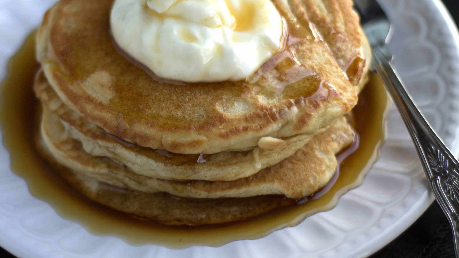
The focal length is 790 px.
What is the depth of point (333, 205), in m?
0.252
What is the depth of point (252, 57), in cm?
24.2
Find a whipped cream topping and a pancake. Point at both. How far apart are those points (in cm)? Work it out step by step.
Whipped cream topping: at (196, 27), depth ~ 24.3 cm
Pancake: at (222, 103), depth ~ 24.1 cm
Difference across the image ~ 2.5 cm
Depth difference = 24.3 - 24.1 = 0.2 cm
Distance = sqrt(difference across the image**2 + depth difference**2) = sqrt(2.5**2 + 0.2**2) = 2.5 cm
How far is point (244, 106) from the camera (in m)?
0.240
